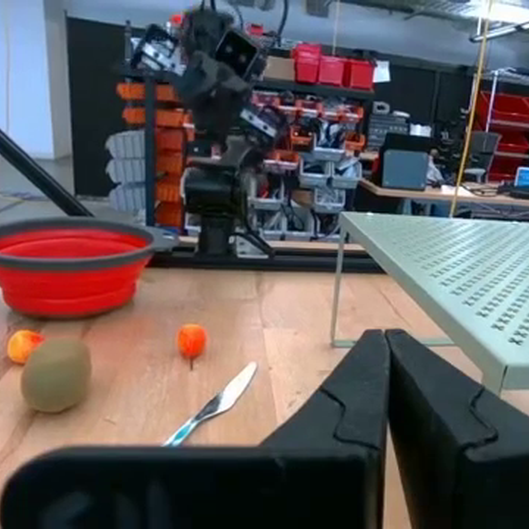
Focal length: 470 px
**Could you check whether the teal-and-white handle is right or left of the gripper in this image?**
Left.

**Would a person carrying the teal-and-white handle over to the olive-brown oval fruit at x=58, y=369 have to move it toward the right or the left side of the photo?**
Left.

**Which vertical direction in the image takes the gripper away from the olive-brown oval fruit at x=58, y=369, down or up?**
Up.

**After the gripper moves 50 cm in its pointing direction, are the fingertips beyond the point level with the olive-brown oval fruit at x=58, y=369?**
Yes.

